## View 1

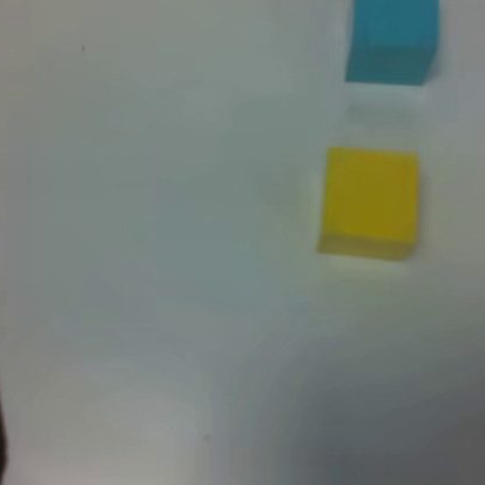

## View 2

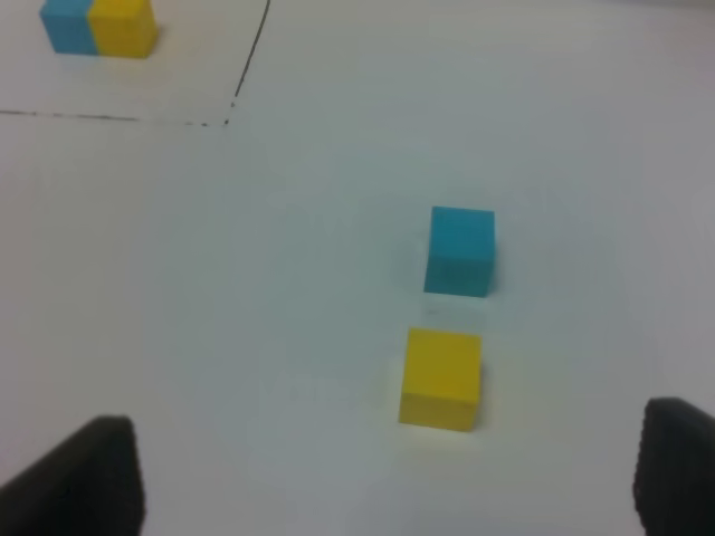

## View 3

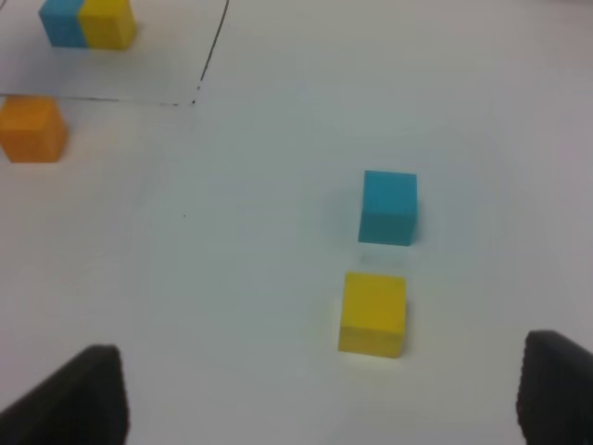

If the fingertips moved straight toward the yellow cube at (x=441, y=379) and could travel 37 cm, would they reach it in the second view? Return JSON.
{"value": true}

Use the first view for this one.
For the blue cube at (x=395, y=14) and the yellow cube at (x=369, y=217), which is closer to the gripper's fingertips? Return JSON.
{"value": "yellow cube"}

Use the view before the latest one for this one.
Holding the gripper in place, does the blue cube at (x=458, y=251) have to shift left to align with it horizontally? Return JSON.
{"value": true}

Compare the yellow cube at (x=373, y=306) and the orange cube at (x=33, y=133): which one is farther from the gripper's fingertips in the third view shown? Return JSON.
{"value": "orange cube"}

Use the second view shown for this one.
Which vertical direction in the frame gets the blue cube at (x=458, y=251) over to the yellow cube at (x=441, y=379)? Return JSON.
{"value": "down"}

